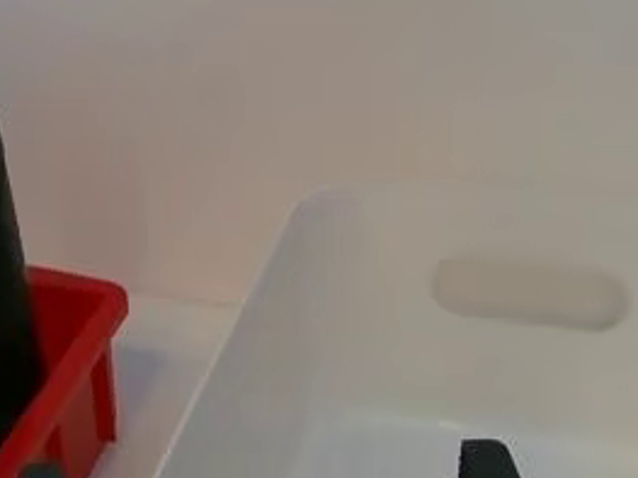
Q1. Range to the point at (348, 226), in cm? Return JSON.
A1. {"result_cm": 39.9}

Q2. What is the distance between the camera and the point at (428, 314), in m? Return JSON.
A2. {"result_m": 0.415}

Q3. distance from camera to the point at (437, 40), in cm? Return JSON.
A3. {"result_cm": 42.4}

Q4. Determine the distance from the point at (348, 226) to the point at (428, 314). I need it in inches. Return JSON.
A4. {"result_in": 2.1}

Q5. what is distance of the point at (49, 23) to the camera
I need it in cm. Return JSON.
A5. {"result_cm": 46.1}

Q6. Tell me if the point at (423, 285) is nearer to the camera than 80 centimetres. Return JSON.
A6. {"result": true}

